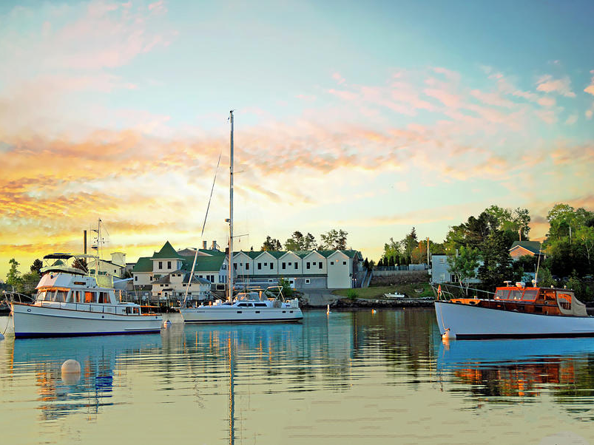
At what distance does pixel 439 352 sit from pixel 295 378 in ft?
33.5

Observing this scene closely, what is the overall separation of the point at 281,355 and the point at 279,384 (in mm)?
8771

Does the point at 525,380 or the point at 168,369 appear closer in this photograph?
the point at 525,380

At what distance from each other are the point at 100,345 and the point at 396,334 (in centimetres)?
1846

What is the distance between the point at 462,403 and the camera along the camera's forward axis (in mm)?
14549

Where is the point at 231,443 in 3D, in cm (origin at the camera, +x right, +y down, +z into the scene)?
(-128, 435, 1135)

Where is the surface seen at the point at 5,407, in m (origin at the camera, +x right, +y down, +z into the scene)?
(-7.59, 4.83, 14.95)

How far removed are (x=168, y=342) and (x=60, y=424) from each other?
72.0 ft

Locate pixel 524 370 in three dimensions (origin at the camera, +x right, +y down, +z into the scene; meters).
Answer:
(8.00, 5.22, 20.42)

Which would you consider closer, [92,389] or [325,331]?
[92,389]

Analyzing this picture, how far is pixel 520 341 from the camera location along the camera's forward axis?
107 feet

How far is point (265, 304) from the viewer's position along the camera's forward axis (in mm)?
54744

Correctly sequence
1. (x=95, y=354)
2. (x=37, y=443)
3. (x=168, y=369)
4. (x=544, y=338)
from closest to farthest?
(x=37, y=443) → (x=168, y=369) → (x=95, y=354) → (x=544, y=338)

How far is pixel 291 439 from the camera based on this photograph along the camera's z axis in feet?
37.7

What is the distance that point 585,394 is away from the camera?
1573cm

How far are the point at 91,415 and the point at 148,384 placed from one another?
4500mm

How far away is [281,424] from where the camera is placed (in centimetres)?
1275

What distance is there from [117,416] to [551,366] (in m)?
15.9

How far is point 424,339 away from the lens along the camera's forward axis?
111 feet

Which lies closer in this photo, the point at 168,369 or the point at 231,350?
the point at 168,369

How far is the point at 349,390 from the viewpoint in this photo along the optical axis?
16552mm

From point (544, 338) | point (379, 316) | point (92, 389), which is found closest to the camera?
point (92, 389)

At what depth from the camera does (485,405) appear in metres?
14.2
